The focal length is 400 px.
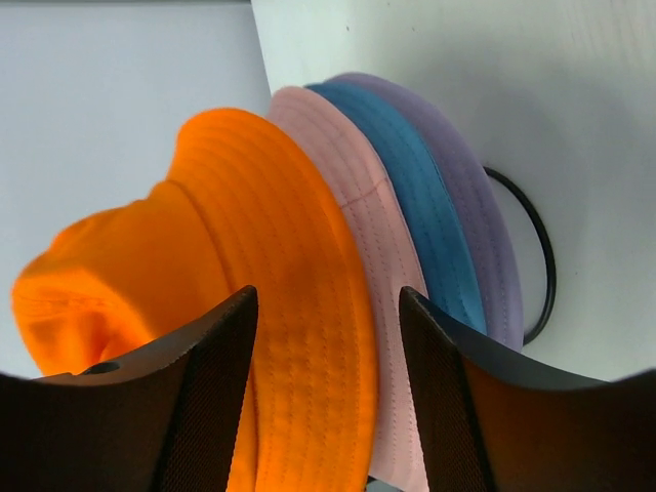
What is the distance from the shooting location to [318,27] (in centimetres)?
47.9

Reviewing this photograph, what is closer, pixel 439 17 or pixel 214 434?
pixel 214 434

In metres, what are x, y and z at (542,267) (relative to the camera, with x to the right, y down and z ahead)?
(0.132, 0.011, 0.251)

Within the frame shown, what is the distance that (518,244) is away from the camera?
0.871ft

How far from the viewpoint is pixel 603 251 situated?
0.698 ft

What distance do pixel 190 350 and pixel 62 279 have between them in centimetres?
10.6

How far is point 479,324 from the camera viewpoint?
0.156 m

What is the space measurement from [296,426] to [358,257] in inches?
2.72

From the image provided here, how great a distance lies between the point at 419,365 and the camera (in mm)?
117

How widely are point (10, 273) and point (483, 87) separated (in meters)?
0.729

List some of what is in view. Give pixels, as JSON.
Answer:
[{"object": "black ring", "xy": [538, 257]}]

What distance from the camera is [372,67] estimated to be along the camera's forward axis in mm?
386

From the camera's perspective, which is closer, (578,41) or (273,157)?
(273,157)

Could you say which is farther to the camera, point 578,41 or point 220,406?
point 578,41

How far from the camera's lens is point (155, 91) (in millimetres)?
720

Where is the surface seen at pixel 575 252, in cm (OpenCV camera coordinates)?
(14.0, 0.2, 22.8)

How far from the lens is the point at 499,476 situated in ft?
0.222

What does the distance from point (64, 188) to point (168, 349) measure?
0.718 metres
